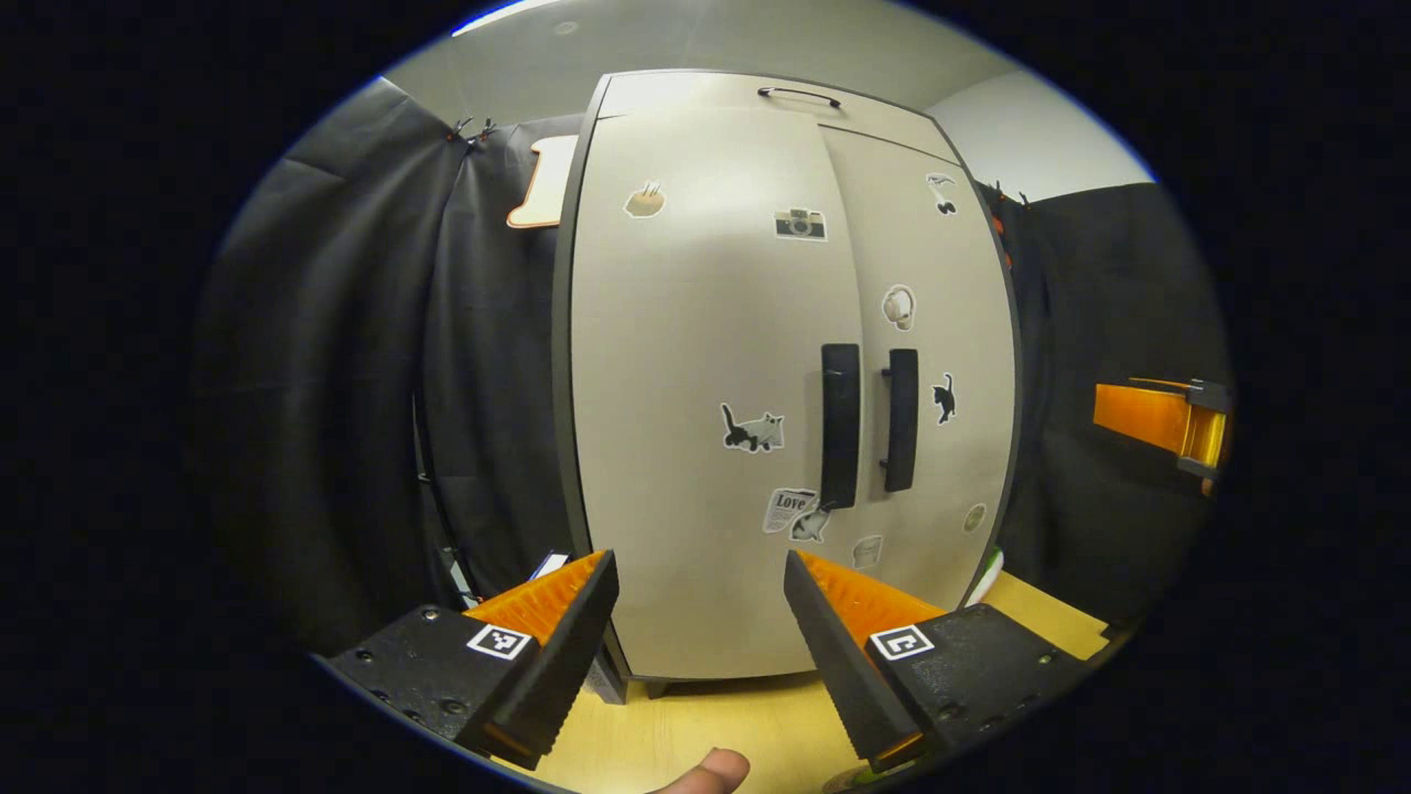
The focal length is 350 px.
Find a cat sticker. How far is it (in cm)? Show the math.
Position in the image: (756, 437)
Edges: (726, 426), (783, 437)
Size in pixels = sqrt((783 - 726)^2 + (437 - 426)^2) = 58 px
True size ≈ 4.8 cm
Distance = focal length * true size / size in pixels = 350 * 4.8 / 58 = 29.0 cm
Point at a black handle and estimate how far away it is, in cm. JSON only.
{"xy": [840, 354], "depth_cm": 26.5}
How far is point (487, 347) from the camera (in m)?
0.597
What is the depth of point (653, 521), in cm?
27.5
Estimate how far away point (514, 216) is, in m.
0.558
